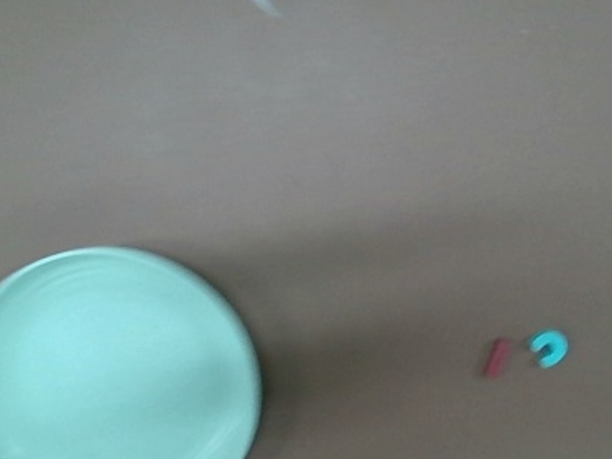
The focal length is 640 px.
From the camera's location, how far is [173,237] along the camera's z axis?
429 millimetres

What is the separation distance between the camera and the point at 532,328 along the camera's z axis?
0.45 m

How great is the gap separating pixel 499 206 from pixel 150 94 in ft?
0.80

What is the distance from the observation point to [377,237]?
43.6 centimetres

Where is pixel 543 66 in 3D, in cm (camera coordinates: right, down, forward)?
(15.5, -10.5, 43.1)

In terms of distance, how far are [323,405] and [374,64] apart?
23.3 centimetres

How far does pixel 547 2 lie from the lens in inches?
16.84

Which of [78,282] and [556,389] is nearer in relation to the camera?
[78,282]

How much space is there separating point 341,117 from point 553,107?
0.14 meters

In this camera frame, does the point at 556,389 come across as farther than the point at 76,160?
Yes

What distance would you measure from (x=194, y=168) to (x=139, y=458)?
20.5 cm

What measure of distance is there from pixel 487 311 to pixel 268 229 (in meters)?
0.16

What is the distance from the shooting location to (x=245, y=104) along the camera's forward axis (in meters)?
0.42

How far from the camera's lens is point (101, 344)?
0.43 meters

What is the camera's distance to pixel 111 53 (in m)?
0.42

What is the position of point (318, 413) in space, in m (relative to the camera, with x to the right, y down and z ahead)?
(0.009, 0.131, 0.444)

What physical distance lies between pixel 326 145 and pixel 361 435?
205 mm

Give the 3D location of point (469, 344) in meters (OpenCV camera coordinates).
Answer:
(0.115, 0.082, 0.445)

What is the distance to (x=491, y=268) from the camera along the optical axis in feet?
1.45

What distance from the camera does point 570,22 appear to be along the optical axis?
42.9 cm
